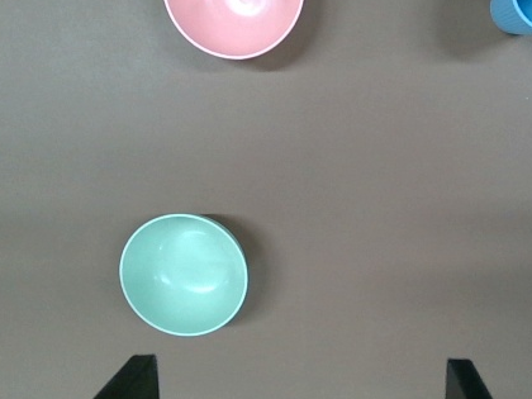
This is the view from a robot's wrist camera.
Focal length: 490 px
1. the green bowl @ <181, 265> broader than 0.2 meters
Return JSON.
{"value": false}
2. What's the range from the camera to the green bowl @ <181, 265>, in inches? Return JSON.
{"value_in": 22.4}
